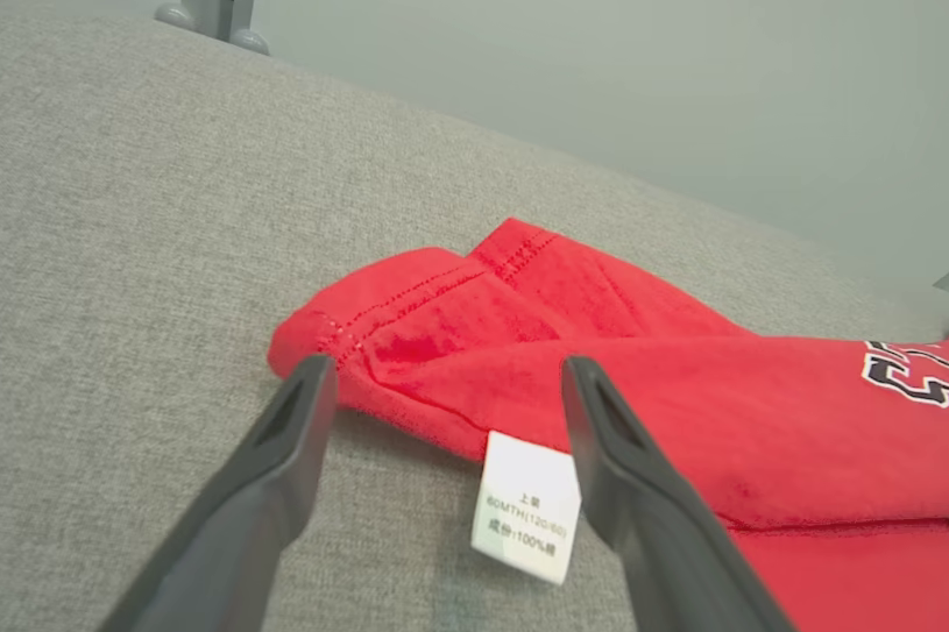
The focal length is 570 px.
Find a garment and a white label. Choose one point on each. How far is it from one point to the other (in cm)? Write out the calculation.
Garment: at (844, 440), depth ≈ 18.1 cm
White label: at (529, 481), depth ≈ 13.0 cm
Offset in the image plane ≈ 11.2 cm
Depth offset = 18.1 - 13.0 = 5.1 cm
Distance = √(offset in the image plane² + depth offset²) = √(11.2² + 5.1²) = 12.3 cm
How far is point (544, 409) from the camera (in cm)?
14.7
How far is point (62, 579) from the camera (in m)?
0.103
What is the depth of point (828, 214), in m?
0.661
